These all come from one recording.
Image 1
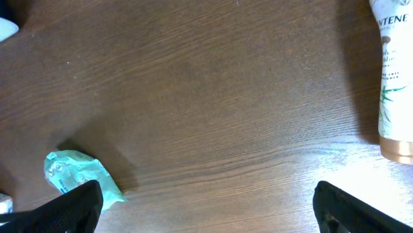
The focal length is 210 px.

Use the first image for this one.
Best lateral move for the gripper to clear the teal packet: right.
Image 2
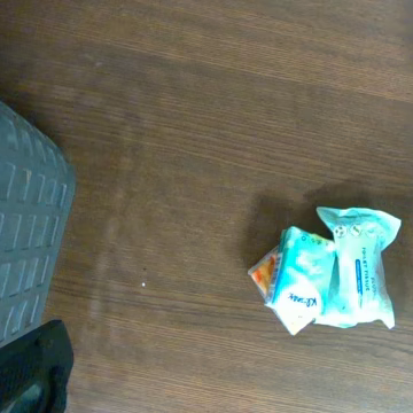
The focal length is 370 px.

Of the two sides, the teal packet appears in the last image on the right.
